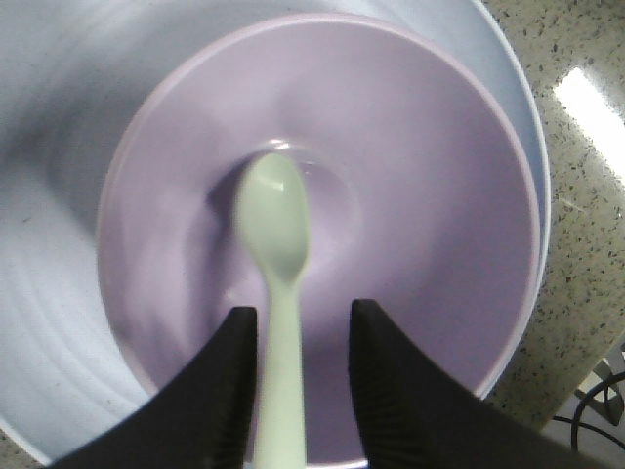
the point at (396, 283) distance from viewpoint: 17.9 cm
the point at (214, 379) distance to camera: 8.2 cm
the point at (286, 295) distance from lens: 14.5 cm
the point at (409, 362) camera distance: 8.8 cm
